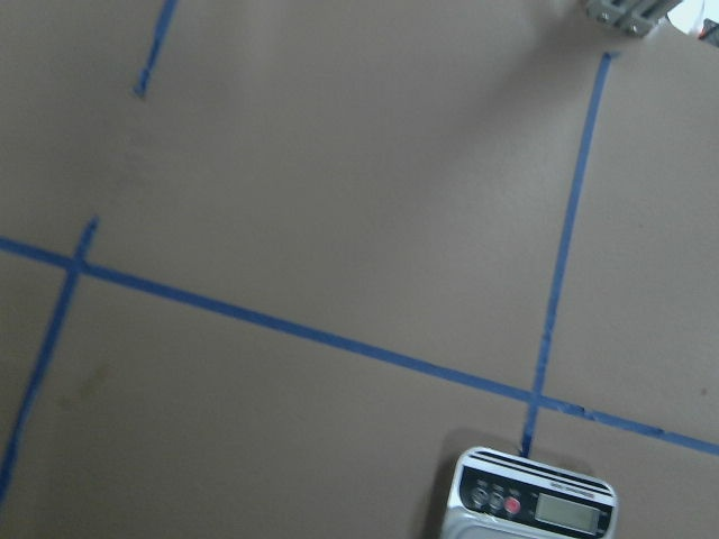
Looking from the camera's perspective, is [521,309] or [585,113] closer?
[521,309]

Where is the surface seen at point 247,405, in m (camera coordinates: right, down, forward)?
(-0.091, 0.108, 0.424)

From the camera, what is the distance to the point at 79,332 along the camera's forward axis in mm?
408

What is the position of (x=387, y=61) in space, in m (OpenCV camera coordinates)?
(0.025, -0.192, 0.475)

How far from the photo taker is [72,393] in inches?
15.85

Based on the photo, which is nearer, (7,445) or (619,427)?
(7,445)

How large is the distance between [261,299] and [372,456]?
0.161 metres

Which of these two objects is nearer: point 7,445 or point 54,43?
point 7,445

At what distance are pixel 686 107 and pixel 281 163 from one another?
1.354 ft

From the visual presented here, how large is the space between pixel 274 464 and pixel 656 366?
36.1 centimetres

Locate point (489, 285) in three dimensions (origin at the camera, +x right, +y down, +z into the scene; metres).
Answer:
(0.116, 0.012, 0.471)

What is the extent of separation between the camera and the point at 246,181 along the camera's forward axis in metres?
0.443

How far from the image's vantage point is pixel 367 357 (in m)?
0.445

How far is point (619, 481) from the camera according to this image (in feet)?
1.551

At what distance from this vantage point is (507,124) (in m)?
0.490

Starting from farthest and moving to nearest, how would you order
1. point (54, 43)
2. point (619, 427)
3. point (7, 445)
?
point (619, 427)
point (54, 43)
point (7, 445)

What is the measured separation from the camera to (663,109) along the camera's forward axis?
0.522 meters

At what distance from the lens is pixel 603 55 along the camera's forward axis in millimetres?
513

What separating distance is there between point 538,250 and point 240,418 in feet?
0.988

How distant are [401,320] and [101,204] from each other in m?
0.264

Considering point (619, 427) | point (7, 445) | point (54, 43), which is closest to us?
point (7, 445)

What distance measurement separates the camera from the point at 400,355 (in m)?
0.449

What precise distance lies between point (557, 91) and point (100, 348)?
0.467 metres
